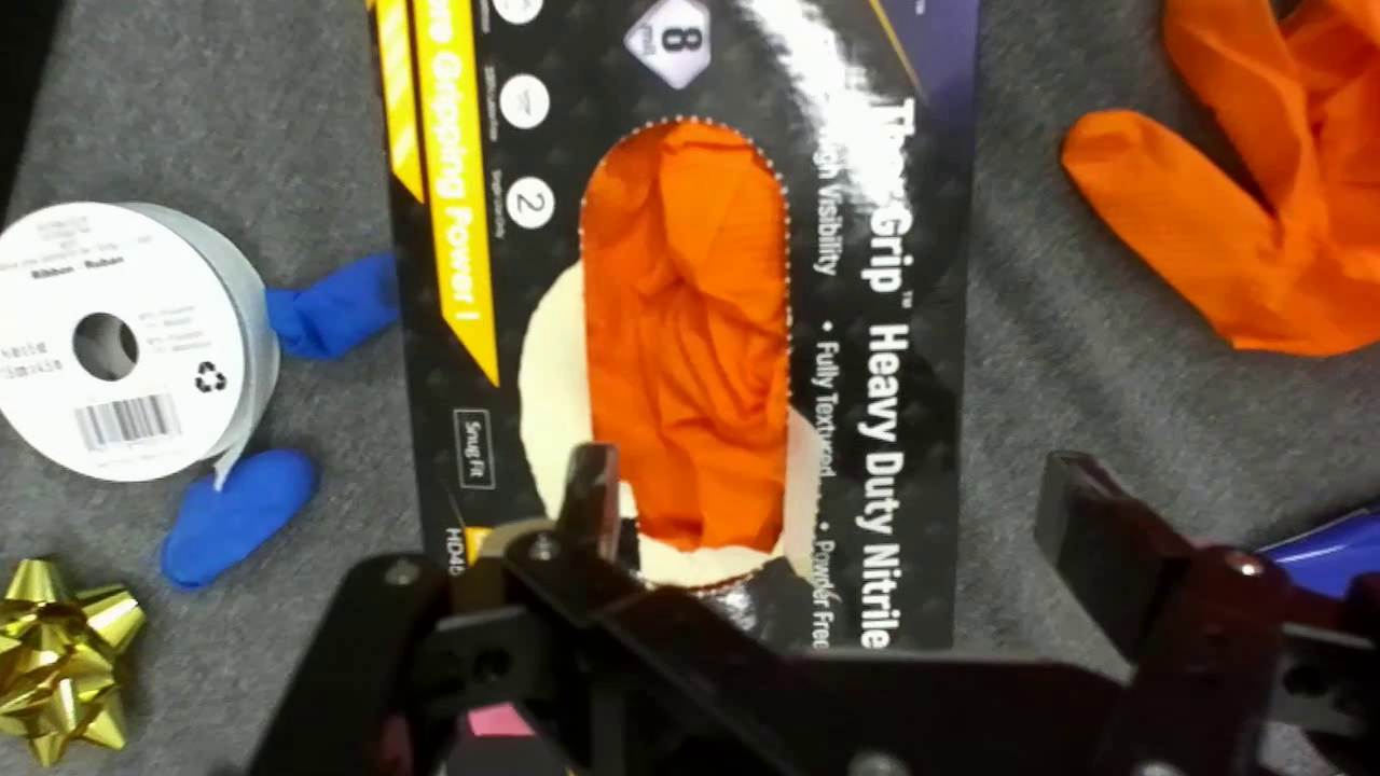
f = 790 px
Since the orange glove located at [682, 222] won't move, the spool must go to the right in the image to meet it.
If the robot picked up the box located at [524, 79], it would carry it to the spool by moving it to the left in the frame.
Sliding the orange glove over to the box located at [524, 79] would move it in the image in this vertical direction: up.
